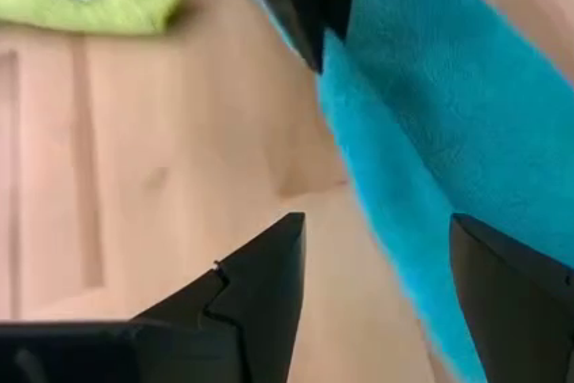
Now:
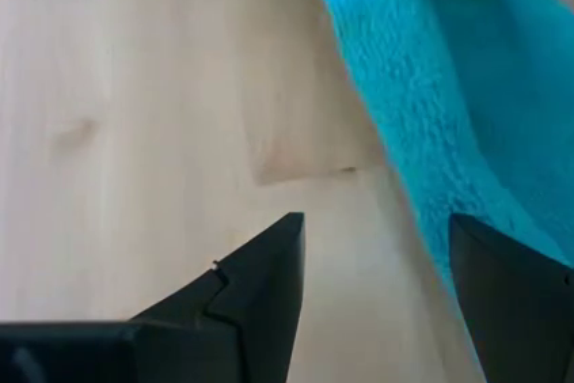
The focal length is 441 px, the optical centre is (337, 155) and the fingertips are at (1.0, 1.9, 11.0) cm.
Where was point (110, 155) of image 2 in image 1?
[181, 191]
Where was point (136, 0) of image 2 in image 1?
[182, 78]
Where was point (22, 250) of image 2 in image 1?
[136, 261]
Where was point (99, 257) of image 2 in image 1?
[183, 262]
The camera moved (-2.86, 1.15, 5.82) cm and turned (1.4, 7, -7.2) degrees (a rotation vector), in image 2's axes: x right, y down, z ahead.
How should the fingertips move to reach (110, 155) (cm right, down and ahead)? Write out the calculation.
In image 1: (181, 191)
Lens distortion: small
Without the rotation = (181, 191) rotated by (-1.4, -7, 7.2) degrees = (113, 180)
Shift in y = 180 - 155 = 25 px
Pixels from centre = 180 - 155 = 25 px
Depth = (focal length * move down - pixels from centre * move ahead) / shift = (441 * 1.15 - 25 * 5.82) / 25 = (507.15 - 145.5) / 25 = 361.65 / 25 = 14.5 cm
Right of the camera = (x - centre x) * depth / focal length = (110 - 337) * 14.5 / 441 = -7.5 cm
Down from the camera = (y - centre y) * depth / focal length = (155 - 155) * 14.5 / 441 = 0.0 cm
From the fingertips = (right, down, depth) - fingertips = (-7.5, 0.0, 14.5) - (1.0, 1.9, 11.0) = (-8.5, -1.9, 3.5) cm
Would closing now pinch that exact spot? no
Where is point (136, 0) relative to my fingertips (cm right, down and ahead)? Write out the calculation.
In image 1: (182, 78)
Lens distortion: small
Without the rotation = (182, 78) rotated by (-1.4, -7, 7.2) degrees = (130, 62)
Shift in y = 62 - 0 = 62 px
Pixels from centre = 62 - 155 = -93 px
Depth = (focal length * move down - pixels from centre * move ahead) / shift = (441 * 1.15 - (-93) * 5.82) / 62 = (507.15 - (-541.26)) / 62 = 1048.41 / 62 = 16.9 cm
Right of the camera = (x - centre x) * depth / focal length = (136 - 337) * 16.9 / 441 = -7.7 cm
Down from the camera = (y - centre y) * depth / focal length = (0 - 155) * 16.9 / 441 = -5.9 cm
From the fingertips = (right, down, depth) - fingertips = (-7.7, -5.9, 16.9) - (1.0, 1.9, 11.0) = (-8.7, -7.8, 5.9) cm
Would closing now pinch that exact spot? no
